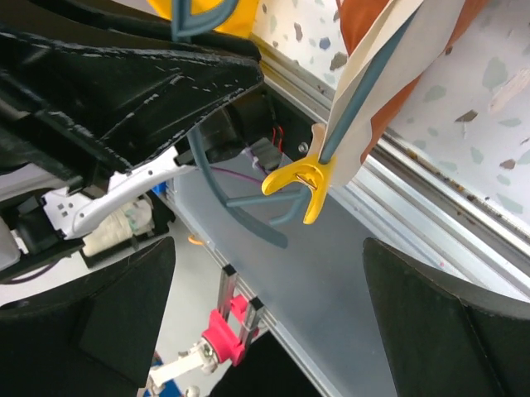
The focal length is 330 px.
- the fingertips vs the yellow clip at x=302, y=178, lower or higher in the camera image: lower
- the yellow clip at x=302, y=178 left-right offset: 0.019 metres to the right
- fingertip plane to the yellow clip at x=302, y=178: 0.049 metres
